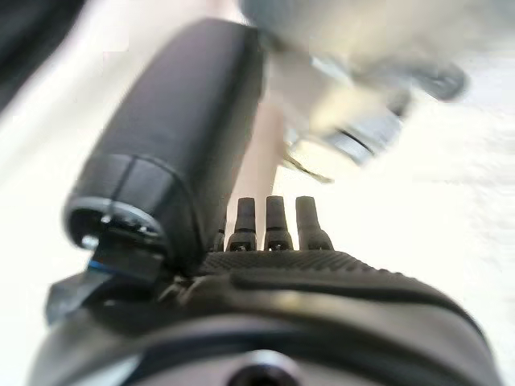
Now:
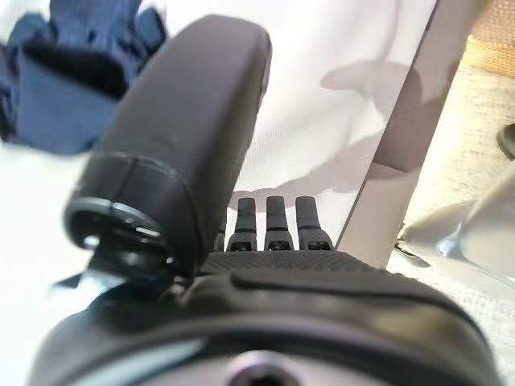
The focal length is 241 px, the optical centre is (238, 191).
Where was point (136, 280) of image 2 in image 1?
on the gripper
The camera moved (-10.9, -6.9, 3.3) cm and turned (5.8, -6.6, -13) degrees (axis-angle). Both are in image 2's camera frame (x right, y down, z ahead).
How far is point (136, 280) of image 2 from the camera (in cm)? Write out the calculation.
Match in image 1: it moves with the camera, so can't triangulate
Depth ≈ 5.1 cm
